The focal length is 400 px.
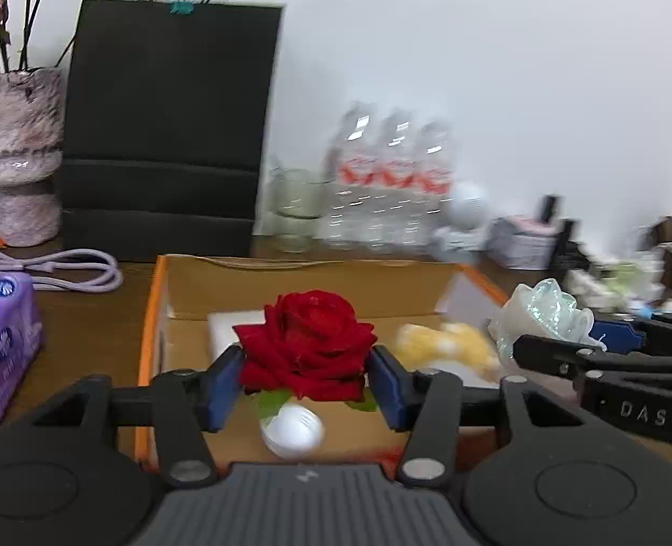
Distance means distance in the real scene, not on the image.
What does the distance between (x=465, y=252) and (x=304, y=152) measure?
0.326 metres

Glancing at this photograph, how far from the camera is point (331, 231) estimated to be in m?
0.618

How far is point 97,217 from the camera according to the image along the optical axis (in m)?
0.425

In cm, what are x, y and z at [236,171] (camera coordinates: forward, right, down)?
(45.5, -11.8, -12.1)

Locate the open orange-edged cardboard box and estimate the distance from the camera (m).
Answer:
(153,321), 0.257 m

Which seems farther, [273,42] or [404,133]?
[404,133]

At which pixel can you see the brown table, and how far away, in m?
[86, 326], 0.334 m

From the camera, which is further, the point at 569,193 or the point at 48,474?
the point at 569,193

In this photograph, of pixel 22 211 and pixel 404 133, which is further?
pixel 404 133

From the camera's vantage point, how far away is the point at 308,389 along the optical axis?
0.439 ft

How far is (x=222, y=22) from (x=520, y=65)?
506 mm

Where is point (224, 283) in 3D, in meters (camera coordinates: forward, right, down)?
(0.374, -0.107, 0.010)

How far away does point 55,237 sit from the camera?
46.3cm

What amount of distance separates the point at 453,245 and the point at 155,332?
1.716ft

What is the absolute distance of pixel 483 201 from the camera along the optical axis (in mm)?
613

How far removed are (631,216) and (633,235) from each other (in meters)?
0.066

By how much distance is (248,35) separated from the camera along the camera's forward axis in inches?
15.30

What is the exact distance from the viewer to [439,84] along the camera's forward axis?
0.571 meters

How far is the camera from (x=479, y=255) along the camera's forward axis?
2.345 ft
